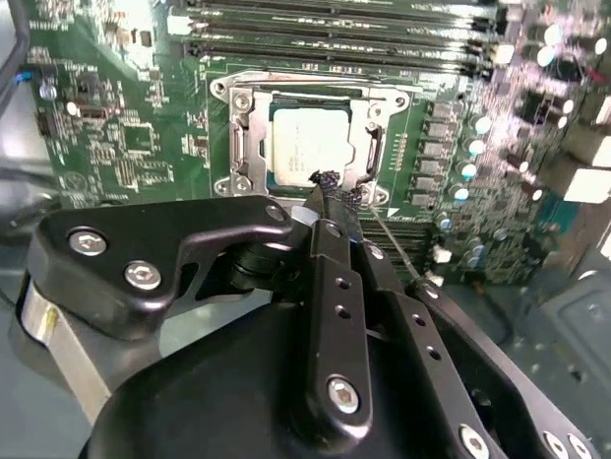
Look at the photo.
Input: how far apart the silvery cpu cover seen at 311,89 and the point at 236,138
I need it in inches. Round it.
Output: 2 inches
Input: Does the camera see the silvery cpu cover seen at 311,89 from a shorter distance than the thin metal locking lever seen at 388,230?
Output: yes
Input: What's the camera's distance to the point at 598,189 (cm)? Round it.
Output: 20 centimetres
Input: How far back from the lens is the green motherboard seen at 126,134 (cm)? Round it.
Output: 21 centimetres
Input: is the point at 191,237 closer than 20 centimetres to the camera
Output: yes
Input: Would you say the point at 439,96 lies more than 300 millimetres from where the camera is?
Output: no
